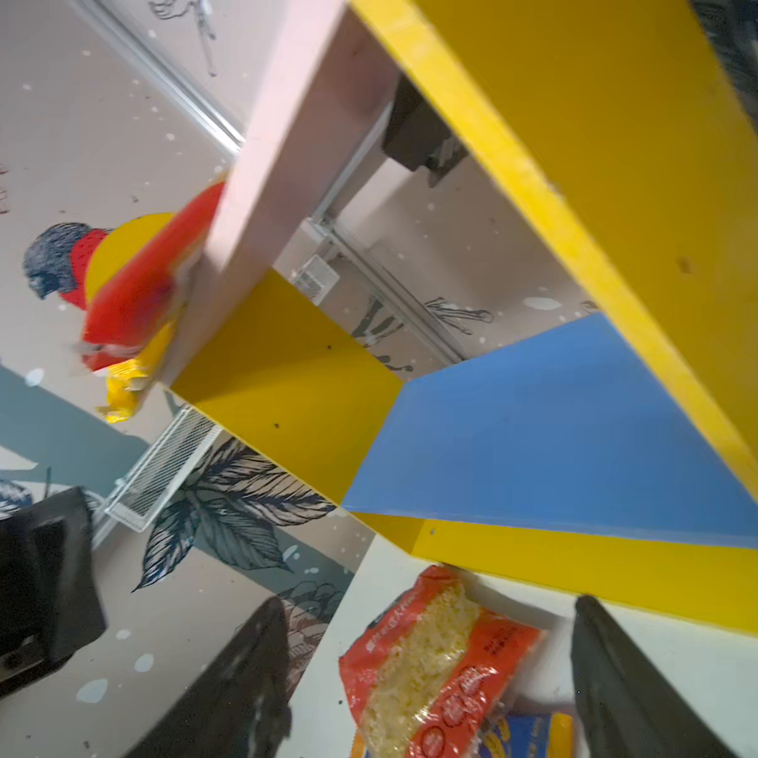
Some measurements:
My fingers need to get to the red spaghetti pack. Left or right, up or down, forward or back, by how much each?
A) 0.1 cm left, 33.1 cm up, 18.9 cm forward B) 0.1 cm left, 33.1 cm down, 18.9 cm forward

B

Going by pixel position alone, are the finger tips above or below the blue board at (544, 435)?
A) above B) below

B

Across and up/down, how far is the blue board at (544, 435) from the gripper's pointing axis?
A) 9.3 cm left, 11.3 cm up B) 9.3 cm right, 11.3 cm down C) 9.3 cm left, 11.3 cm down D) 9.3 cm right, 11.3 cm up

B

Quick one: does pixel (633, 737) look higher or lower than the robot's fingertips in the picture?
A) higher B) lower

B

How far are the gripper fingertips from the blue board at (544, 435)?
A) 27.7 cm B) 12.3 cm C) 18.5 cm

A

